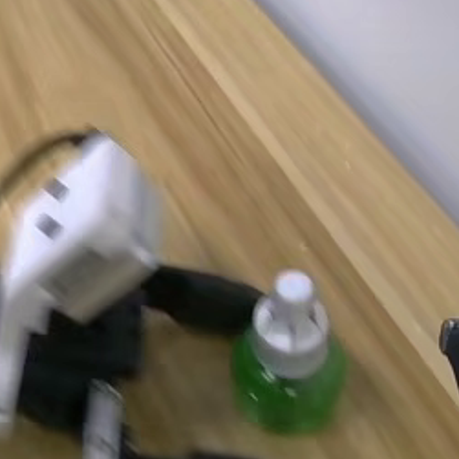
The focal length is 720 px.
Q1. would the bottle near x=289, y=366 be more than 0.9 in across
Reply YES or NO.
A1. YES

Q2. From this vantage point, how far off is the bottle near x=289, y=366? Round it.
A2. About 28 cm from the camera.

